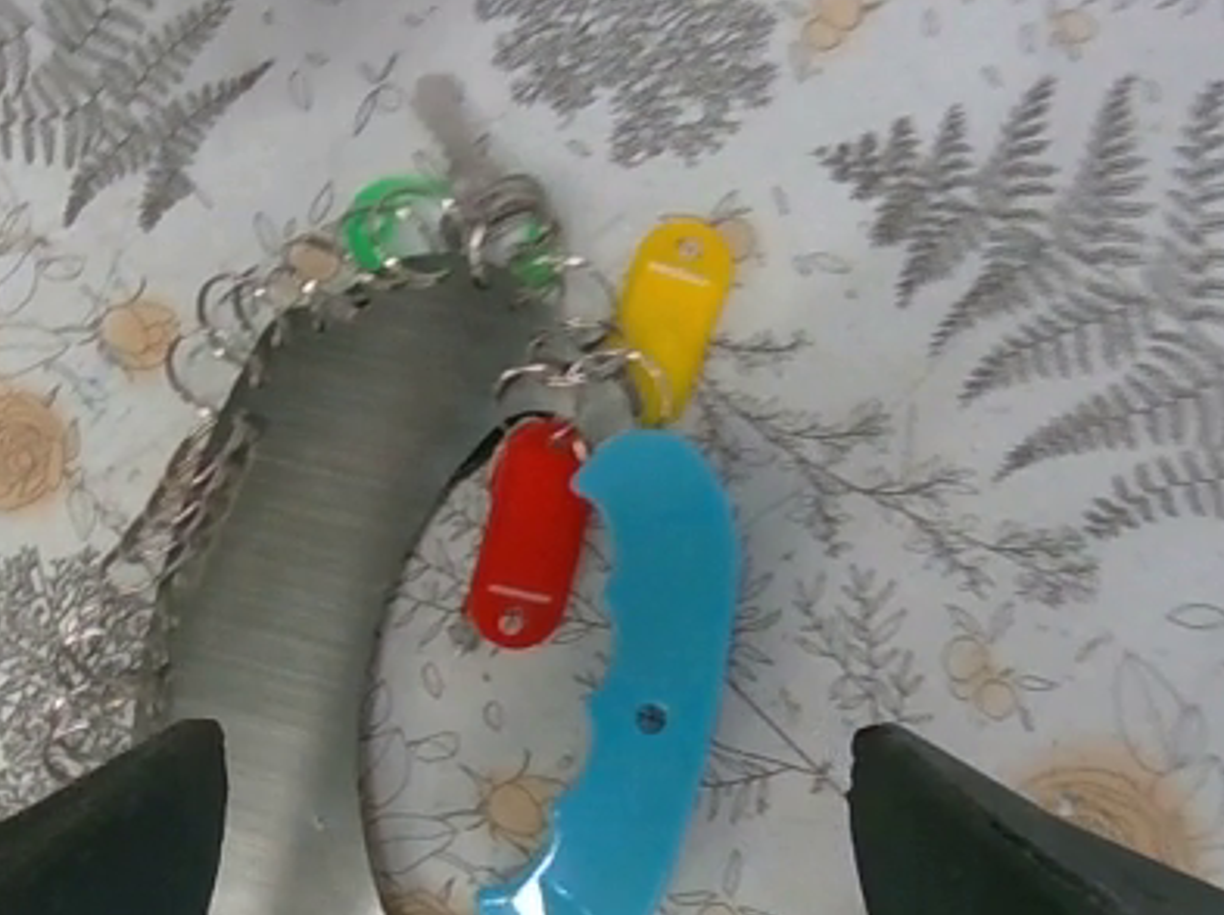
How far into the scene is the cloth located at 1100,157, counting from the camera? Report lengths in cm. The z-distance from the camera to the cloth located at 1100,157 is 26.5 cm.
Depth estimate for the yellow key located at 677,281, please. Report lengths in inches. Seen from the camera, the yellow key located at 677,281 lies at a depth of 10.4 in.
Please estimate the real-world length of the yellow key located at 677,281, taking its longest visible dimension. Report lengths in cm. A ruler laid along the yellow key located at 677,281 would read about 4.0 cm.
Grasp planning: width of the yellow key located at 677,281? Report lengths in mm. To grasp the yellow key located at 677,281, the gripper must open about 20 mm.
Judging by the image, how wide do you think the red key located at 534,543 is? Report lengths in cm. Side to side, the width of the red key located at 534,543 is about 2.0 cm.
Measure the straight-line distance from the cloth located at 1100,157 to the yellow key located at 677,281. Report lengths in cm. Between the cloth located at 1100,157 and the yellow key located at 677,281, the distance is 9.7 cm.
